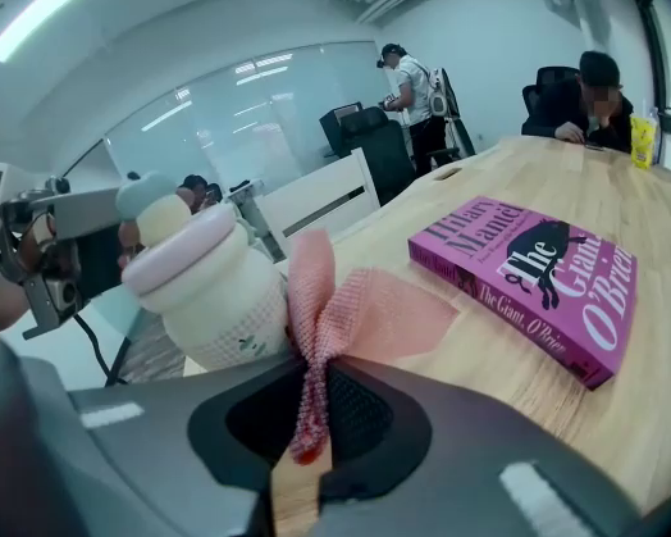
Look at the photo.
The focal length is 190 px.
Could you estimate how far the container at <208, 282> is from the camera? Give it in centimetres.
6.9 cm
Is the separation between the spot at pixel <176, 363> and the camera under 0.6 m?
No
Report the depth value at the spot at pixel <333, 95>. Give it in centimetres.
229.5 cm
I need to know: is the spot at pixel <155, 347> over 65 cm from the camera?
Yes
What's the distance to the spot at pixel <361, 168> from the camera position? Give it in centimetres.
55.3 cm
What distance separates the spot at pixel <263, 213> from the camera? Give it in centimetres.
44.3 cm
